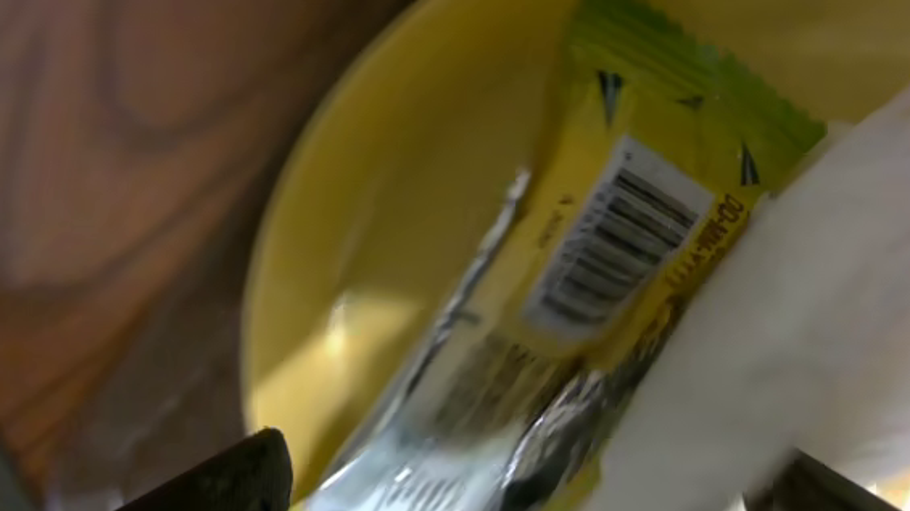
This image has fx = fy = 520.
Q: lateral offset of the green-and-yellow wrapper seen at (x=556, y=307) from the end effector's fingertips. Use a full sentence. Answer: In the left-right direction, the green-and-yellow wrapper seen at (x=556, y=307) is displaced from the claw by 0.8 centimetres right.
What's the planar correction from the current tool axis to the white napkin seen at (x=854, y=307)? Use a full sentence. Answer: You point straight at the white napkin seen at (x=854, y=307) after moving 5.2 centimetres right and 3.6 centimetres up.
how far do I still have to push forward to be even with the green-and-yellow wrapper seen at (x=556, y=307)
Use a full sentence. Answer: The approach depth from the fingertips to the green-and-yellow wrapper seen at (x=556, y=307) is about 0.8 centimetres.
Measure how far the green-and-yellow wrapper seen at (x=556, y=307) sits above or below the gripper's centerline in the wrist view. Use a full sentence. Answer: From the hand camera's perspective, the green-and-yellow wrapper seen at (x=556, y=307) is offset from the gripper centerline by 3.1 centimetres up.
